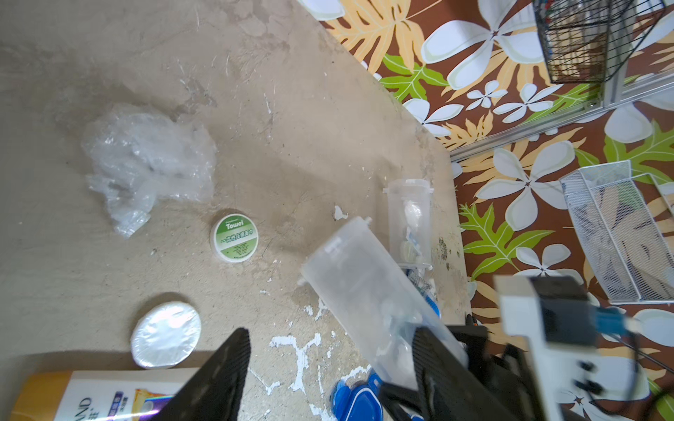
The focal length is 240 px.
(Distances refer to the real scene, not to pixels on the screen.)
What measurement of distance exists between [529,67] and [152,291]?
780 millimetres

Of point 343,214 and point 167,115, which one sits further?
point 343,214

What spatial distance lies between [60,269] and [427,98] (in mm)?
716

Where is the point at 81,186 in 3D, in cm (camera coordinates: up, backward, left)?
(1.5, -17.4, 18.7)

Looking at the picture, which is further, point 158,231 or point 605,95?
point 605,95

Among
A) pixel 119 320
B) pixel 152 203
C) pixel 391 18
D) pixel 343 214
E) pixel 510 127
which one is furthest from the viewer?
pixel 510 127

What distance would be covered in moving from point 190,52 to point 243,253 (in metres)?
0.206

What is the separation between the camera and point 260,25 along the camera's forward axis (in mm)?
326

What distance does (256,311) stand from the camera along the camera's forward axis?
0.247m

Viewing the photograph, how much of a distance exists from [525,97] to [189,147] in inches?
31.07

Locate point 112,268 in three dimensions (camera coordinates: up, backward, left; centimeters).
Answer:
(-4.2, -17.7, 16.7)

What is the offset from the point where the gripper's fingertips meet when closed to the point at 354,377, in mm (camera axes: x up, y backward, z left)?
(-166, -226, -26)

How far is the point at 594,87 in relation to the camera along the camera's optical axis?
59.2 centimetres

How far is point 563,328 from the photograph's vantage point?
0.140 m

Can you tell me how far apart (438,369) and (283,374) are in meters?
0.230

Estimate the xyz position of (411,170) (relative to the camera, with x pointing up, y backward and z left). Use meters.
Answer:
(0.087, -0.578, -0.187)

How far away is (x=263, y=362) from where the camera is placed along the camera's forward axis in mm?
241

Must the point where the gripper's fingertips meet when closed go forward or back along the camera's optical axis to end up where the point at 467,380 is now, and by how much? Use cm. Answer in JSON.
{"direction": "back", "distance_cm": 2.8}

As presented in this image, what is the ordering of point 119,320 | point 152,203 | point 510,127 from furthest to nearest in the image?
point 510,127 > point 152,203 > point 119,320

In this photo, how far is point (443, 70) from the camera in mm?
554

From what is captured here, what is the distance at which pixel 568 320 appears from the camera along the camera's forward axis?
138 millimetres

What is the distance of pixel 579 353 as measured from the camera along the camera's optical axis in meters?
0.140

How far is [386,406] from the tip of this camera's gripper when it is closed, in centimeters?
13.2

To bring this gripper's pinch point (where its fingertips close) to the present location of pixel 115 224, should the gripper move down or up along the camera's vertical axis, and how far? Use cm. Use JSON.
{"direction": "up", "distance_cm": 3.9}

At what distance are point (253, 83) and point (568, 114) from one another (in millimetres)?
844

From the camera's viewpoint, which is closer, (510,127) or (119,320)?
(119,320)

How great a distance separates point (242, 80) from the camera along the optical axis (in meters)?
0.288
